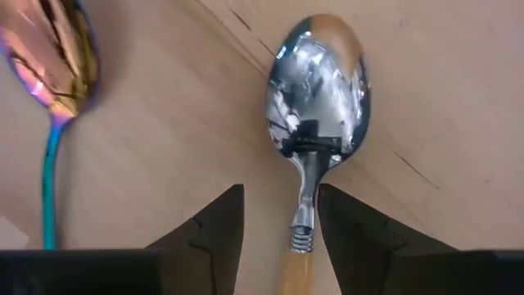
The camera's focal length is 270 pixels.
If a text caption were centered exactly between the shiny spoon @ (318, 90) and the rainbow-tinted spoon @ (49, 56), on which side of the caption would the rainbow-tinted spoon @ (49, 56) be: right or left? Left
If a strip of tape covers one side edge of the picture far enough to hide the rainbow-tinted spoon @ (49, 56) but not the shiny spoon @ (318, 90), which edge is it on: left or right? Left
